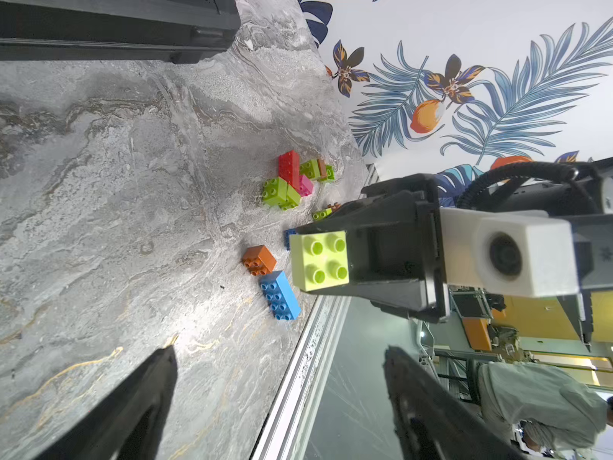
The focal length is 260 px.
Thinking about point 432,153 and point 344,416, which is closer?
point 344,416

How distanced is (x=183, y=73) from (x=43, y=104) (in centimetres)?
15.4

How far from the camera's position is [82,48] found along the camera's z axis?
0.630ft

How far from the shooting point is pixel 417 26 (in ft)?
1.948

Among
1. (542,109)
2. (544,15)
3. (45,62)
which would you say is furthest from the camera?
(542,109)

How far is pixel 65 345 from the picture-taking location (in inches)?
7.08

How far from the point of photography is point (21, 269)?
0.540ft

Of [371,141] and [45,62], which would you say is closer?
[45,62]

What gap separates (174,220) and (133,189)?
0.161ft

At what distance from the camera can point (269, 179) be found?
39.8cm

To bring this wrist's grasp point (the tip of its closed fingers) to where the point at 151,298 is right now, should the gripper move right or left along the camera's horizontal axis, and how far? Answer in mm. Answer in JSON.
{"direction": "left", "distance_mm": 138}

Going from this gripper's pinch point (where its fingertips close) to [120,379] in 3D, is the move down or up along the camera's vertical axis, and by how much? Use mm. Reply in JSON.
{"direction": "down", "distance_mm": 71}

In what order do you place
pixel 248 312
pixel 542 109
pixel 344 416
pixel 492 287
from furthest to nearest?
pixel 542 109 → pixel 344 416 → pixel 248 312 → pixel 492 287

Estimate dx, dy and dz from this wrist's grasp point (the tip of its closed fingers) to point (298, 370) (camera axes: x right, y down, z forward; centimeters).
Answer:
(-0.5, 14.6, 29.0)

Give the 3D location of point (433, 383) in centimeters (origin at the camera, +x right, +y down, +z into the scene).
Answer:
(3.7, 4.2, 8.2)

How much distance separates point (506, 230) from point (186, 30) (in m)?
0.306

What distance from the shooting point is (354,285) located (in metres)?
0.190

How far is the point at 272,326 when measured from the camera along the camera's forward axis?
14.18 inches

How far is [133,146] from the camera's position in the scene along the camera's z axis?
0.237 meters

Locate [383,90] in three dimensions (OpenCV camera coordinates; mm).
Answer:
(198, -345, 686)

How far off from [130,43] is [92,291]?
8.20 inches

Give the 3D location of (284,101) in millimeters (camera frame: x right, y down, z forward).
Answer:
(-43, -222, 463)

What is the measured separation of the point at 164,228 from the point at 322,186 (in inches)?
13.23

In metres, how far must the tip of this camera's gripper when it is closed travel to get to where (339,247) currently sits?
0.101

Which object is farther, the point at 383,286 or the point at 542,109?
the point at 542,109

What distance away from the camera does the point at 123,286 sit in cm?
21.6

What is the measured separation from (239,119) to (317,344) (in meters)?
0.351
